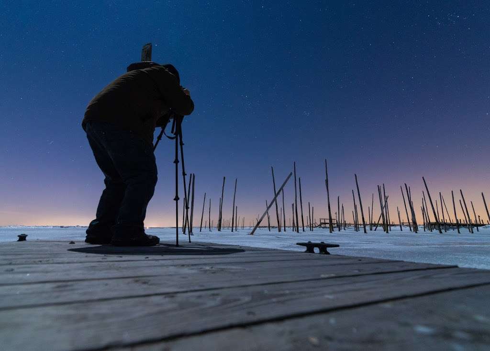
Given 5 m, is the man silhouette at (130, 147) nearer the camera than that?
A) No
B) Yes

B

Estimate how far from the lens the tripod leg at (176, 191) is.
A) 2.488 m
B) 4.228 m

A

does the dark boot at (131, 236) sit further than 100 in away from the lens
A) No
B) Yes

A

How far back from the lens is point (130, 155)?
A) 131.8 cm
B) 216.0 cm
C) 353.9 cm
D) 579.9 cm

B

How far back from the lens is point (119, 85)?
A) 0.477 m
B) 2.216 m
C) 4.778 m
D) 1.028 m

B

